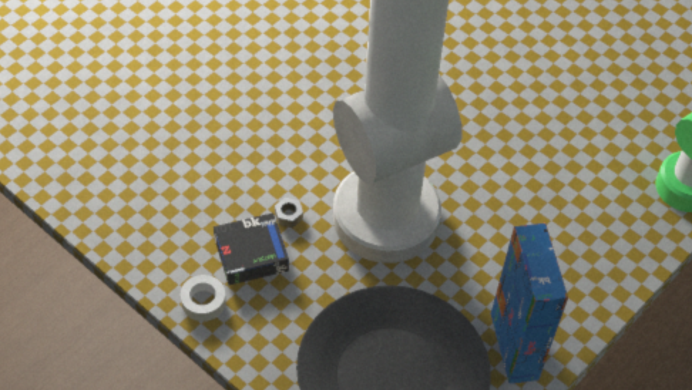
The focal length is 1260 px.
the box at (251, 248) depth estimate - 5 ft
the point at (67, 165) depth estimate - 5 ft
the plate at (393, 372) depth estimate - 5 ft
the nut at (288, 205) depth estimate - 5 ft
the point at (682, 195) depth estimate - 5 ft
